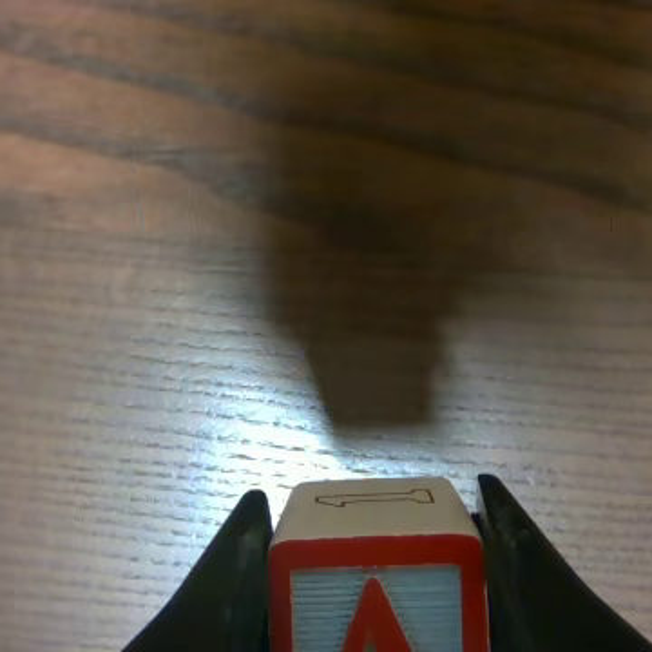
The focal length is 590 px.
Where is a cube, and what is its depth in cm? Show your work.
Pixel: (375, 549)
Endpoints: (268, 565), (482, 565)
Size in pixels = 482 - 268 = 214 px
Actual size ~ 2.7 cm
Depth = focal length * actual size / size in pixels = 590 * 2.7 / 214 = 7.4 cm
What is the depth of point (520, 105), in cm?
11.9
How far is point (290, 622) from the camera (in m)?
0.074
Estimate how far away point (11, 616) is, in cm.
14.5
